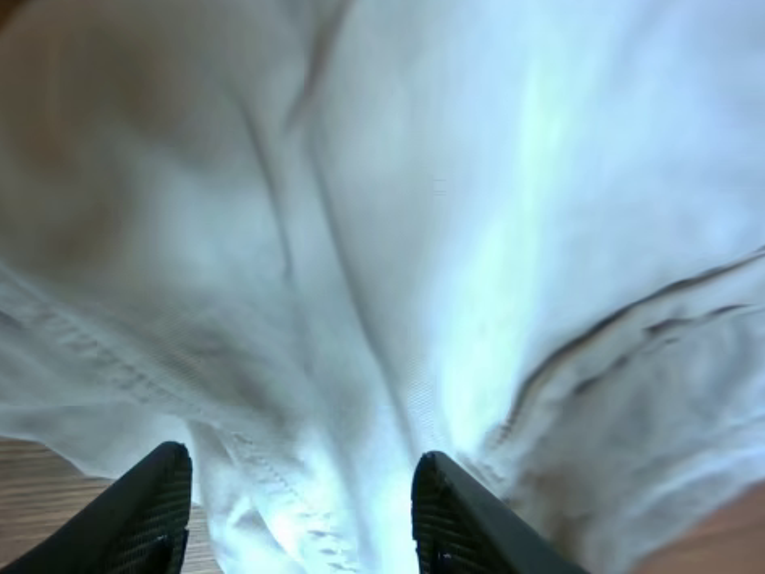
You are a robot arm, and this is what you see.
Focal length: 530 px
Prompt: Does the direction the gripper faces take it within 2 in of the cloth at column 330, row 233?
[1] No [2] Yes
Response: [2]

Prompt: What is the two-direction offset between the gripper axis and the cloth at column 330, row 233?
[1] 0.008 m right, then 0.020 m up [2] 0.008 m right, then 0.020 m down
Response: [1]

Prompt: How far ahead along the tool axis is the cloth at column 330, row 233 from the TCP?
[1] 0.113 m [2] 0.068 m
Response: [2]

